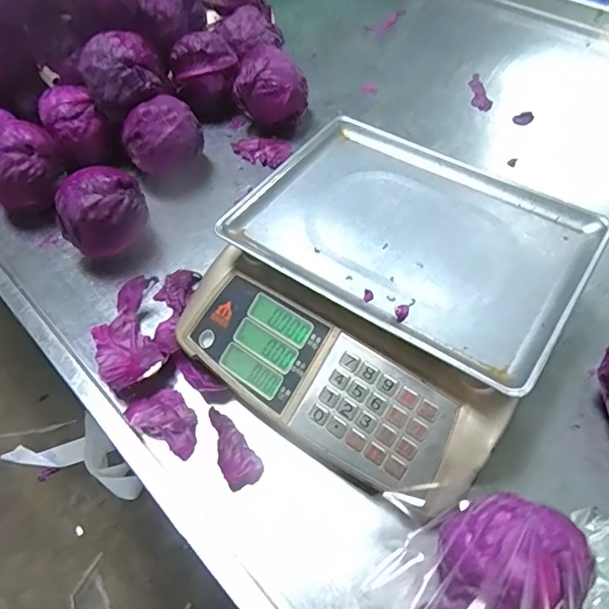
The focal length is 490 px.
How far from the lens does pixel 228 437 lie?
0.50 meters

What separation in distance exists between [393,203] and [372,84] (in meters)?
0.42

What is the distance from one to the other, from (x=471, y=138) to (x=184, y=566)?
3.599ft

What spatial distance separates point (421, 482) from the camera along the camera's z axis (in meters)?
0.43

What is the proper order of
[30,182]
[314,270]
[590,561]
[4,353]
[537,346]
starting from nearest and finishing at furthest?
[590,561] < [537,346] < [314,270] < [30,182] < [4,353]

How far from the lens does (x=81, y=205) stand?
578 millimetres

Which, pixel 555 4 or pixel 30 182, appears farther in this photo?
pixel 555 4

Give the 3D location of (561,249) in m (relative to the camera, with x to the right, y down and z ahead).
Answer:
(0.256, -0.055, 0.491)

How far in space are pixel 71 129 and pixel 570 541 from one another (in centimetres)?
76.7

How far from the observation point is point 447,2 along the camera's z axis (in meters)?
0.99

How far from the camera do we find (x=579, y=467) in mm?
478

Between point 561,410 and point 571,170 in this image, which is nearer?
point 561,410

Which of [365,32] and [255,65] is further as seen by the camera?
[365,32]

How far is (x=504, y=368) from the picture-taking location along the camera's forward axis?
1.370 ft

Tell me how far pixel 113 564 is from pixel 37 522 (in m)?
0.24

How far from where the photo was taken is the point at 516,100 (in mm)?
801

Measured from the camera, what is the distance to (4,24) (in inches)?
27.00

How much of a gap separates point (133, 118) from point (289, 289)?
35.8 cm

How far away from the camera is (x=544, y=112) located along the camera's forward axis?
30.87 inches

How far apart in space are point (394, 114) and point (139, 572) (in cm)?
113.6

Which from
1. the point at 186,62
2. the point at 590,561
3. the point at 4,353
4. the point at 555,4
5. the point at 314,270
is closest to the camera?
the point at 590,561

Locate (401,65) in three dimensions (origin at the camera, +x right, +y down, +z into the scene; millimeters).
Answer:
(176, -433, 887)

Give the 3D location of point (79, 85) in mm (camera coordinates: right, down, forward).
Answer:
(-337, -328, 733)
